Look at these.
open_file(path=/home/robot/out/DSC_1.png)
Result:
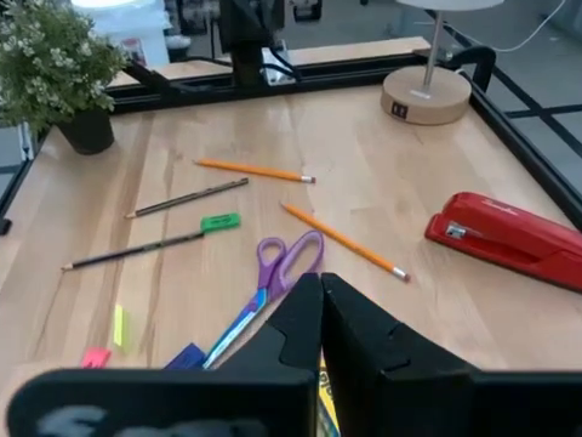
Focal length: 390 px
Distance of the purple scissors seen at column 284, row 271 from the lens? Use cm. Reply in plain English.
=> It's 44.0 centimeters away.
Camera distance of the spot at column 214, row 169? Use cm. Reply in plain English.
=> The spot at column 214, row 169 sits about 57.8 centimeters away.
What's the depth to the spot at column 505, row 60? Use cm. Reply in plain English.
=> It's roughly 253.0 centimeters from the lens.
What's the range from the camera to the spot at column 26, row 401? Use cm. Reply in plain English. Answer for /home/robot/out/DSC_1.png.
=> Around 3.5 centimeters.
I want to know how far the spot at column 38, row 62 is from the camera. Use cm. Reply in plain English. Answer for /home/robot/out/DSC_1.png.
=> The camera is 47.4 centimeters from the spot at column 38, row 62.
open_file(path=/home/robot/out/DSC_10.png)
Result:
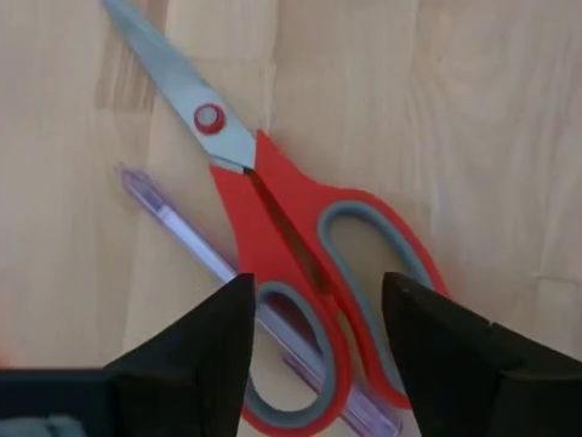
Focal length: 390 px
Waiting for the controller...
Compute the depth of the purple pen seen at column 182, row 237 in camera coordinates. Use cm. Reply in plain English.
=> Estimated at 15.0 centimeters.
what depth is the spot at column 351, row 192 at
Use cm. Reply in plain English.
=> Close to 13.3 centimeters.
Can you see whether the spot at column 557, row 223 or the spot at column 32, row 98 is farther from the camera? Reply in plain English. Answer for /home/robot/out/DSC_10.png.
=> The farther one is the spot at column 32, row 98.
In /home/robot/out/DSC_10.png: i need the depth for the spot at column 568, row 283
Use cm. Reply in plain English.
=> Roughly 12.5 centimeters from the viewpoint.
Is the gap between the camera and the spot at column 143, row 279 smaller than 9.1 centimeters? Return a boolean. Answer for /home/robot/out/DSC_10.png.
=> false
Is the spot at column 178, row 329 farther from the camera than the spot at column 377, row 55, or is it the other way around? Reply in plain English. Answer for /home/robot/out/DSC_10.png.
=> The spot at column 377, row 55 is the more distant one.
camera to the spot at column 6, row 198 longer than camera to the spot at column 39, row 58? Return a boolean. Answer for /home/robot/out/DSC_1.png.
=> true
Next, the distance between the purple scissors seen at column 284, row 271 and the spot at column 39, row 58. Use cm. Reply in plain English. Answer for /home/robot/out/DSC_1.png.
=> About 39.9 centimeters.
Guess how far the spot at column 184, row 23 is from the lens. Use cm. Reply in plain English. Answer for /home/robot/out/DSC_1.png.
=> Maybe 50.5 centimeters.
